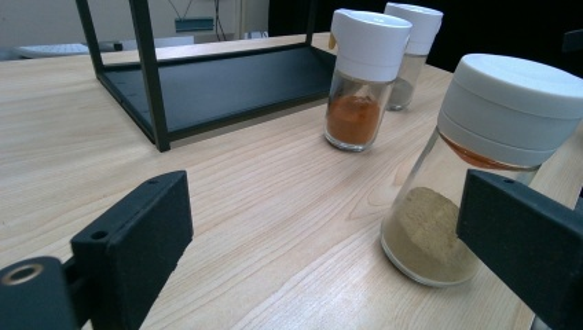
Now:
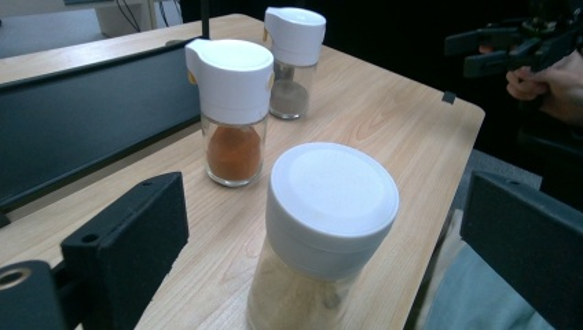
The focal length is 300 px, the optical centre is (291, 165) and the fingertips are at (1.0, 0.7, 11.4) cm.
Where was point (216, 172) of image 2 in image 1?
[336, 134]
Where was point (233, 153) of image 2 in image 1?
[355, 116]
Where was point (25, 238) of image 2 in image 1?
[181, 162]
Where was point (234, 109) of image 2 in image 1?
[372, 65]
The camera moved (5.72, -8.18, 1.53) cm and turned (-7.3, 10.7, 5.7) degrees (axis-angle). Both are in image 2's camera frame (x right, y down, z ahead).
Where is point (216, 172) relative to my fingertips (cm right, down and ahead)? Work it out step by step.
Match in image 1: (336, 134)
Lens distortion: small
Without the rotation = (336, 134) rotated by (7.3, -10.7, -5.7) degrees = (275, 93)
Parallax in y = 93 − 172 = -79 px
Pixels from centre = 93 − 165 = -72 px
Depth = (focal length × move down − pixels from centre × move ahead) / parallax = (300 × (-8.18) − (-72) × 1.53) / (-79) = (-2454 − (-110.16)) / (-79) = -2343.84 / (-79) = 29.7 cm
Right of the camera = (x − centre x) × depth / focal length = (216 − 291) × 29.7 / 300 = -7.4 cm
Down from the camera = (y − centre y) × depth / focal length = (172 − 165) × 29.7 / 300 = 0.7 cm
From the fingertips = (right, down, depth) − fingertips = (-7.4, 0.7, 29.7) − (1.0, 0.7, 11.4) = (-8.4, 0.0, 18.3) cm
If I closed now, would that point be between the fingertips? no
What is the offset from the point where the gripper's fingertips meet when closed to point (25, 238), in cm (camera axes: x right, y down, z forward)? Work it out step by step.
Match in image 1: (181, 162)
Lens distortion: small
Without the rotation = (181, 162) rotated by (7.3, -10.7, -5.7) degrees = (109, 136)
Parallax in y = 136 − 238 = -102 px
Pixels from centre = 136 − 165 = -29 px
Depth = (focal length × move down − pixels from centre × move ahead) / parallax = (300 × (-8.18) − (-29) × 1.53) / (-102) = (-2454 − (-44.37)) / (-102) = -2409.63 / (-102) = 23.6 cm
Right of the camera ≈ -21.2 cm
Down from the camera ≈ 5.8 cm
From the fingertips = (right, down, depth) − fingertips = (-21.2, 5.8, 23.6) − (1.0, 0.7, 11.4) = (-22.2, 5.1, 12.2) cm
If I closed now, would that point be between the fingertips? no
